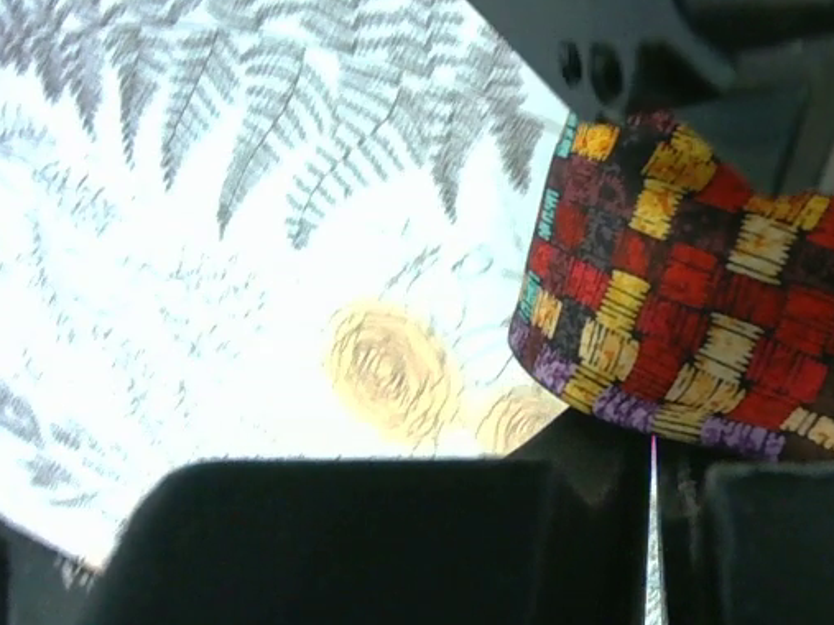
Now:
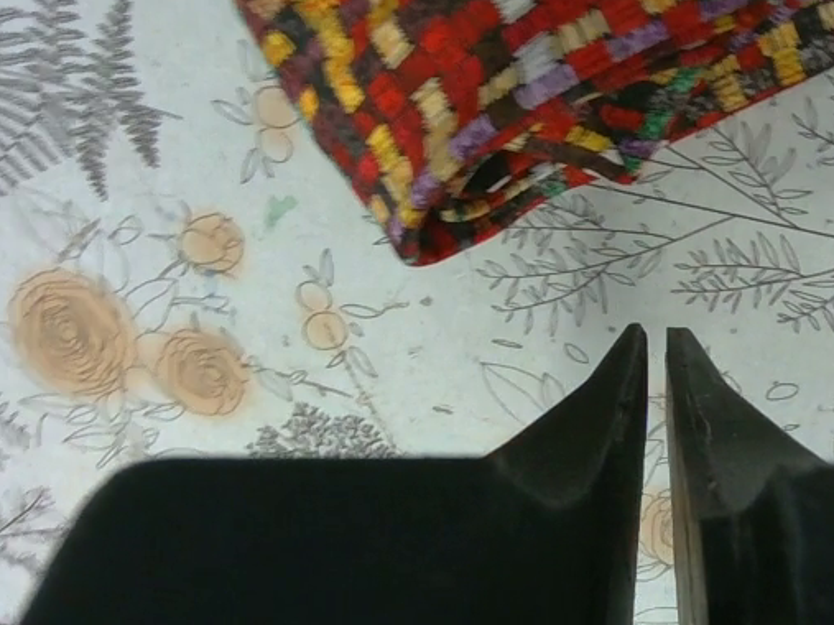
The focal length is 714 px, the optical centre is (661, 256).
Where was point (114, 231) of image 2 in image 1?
[458, 260]
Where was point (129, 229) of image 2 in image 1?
[476, 261]
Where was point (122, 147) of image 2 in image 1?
[487, 161]
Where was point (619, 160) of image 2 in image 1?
moved
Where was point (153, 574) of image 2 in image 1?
on the gripper
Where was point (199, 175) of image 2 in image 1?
hidden
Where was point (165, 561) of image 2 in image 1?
on the gripper
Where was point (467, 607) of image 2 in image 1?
on the gripper
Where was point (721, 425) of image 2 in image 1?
on the gripper
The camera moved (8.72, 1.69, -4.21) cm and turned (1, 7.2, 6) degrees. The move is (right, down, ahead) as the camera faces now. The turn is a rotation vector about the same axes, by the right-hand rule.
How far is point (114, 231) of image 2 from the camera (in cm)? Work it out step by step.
In image 1: (458, 260)
Lens distortion: too large to triangulate
Depth by eye ≈ 19.6 cm
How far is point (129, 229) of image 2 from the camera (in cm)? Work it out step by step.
In image 1: (476, 261)
Lens distortion: small
With the camera's turn undone = (476, 261) rotated by (-1, -7.2, -6) degrees = (379, 299)
Disparity in x = 379 - 129 = 250 px
Pixels from centre = 379 - 661 = -282 px
Depth = (focal length · move right - pixels from centre · move ahead) / disparity = (714 · 8.72 - (-282) · (-4.21)) / 250 = (6226.08 - 1187.22) / 250 = 5038.86 / 250 = 20.2 cm
